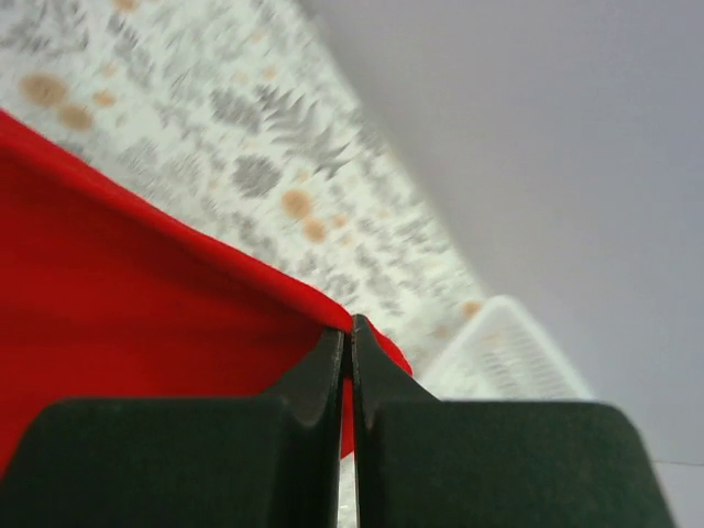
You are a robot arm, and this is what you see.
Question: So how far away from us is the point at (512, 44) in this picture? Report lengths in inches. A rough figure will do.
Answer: The photo places the point at (512, 44) at a depth of 19 inches.

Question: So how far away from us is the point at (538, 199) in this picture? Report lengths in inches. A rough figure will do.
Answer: The photo places the point at (538, 199) at a depth of 21 inches.

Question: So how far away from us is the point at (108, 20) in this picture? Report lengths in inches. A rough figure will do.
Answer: The photo places the point at (108, 20) at a depth of 20 inches.

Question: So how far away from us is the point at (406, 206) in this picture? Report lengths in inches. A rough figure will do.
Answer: The photo places the point at (406, 206) at a depth of 24 inches.

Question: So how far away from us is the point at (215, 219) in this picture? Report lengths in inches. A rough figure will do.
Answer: The photo places the point at (215, 219) at a depth of 19 inches.

